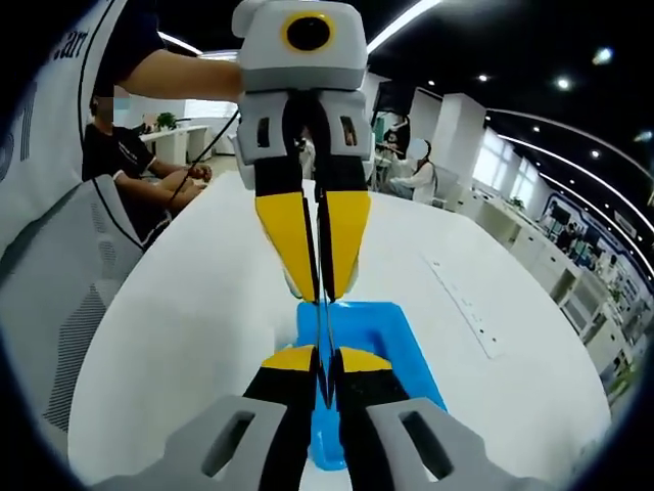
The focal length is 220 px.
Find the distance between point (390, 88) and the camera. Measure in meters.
Point (390, 88) sits about 1.477 meters away.

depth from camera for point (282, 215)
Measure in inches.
I'd estimate 3.6 inches.

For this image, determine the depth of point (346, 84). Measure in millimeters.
About 107 millimeters from the camera.

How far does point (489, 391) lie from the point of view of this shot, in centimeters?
Depth: 19.4 centimeters.

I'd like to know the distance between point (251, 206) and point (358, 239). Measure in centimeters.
Around 47.3 centimeters.

